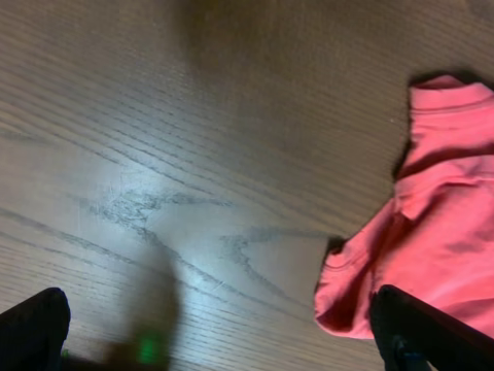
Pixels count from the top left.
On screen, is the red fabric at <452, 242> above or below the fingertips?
In the camera image, the red fabric at <452, 242> is above the fingertips.

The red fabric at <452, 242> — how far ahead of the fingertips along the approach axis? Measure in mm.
121 mm more.

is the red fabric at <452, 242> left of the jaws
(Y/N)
N

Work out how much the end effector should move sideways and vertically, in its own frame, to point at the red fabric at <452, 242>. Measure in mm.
It's 163 mm to the right and 66 mm down in the gripper's frame.

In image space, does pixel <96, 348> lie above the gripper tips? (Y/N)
N.

